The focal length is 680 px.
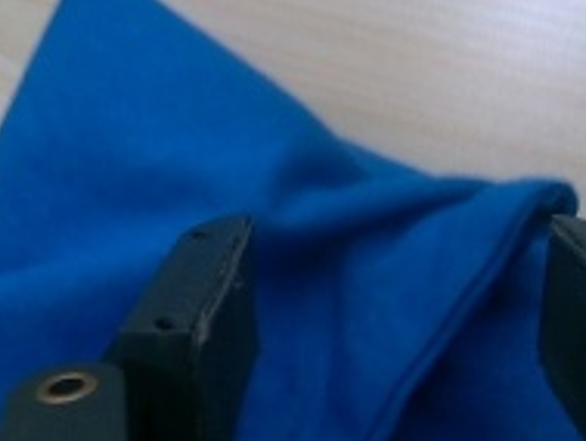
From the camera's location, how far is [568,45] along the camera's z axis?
0.191 m

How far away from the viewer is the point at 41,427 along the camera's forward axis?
6.2 cm

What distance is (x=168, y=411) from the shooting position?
69mm

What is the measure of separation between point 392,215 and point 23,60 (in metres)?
0.140

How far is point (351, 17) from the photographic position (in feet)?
0.685

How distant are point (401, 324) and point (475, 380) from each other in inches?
0.66

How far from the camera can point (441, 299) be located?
0.113m

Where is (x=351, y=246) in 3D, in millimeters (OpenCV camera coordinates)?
(12, 5, 137)

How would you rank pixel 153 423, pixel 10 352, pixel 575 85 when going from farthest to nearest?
pixel 575 85 → pixel 10 352 → pixel 153 423

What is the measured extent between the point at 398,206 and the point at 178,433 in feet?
0.259

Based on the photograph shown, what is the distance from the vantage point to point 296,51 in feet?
0.667

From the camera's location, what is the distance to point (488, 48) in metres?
0.194

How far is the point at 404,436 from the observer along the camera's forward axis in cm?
11.4

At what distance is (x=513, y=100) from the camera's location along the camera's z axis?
0.181 meters

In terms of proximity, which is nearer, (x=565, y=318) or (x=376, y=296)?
(x=565, y=318)

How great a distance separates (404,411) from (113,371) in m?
0.063

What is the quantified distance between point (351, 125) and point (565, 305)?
0.106m

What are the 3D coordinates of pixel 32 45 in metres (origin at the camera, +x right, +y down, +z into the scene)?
(-0.083, -0.056, 0.220)

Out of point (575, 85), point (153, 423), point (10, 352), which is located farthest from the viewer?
point (575, 85)

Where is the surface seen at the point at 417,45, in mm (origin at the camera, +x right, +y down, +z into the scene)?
(37, -52, 199)

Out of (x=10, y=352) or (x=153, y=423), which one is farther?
(x=10, y=352)
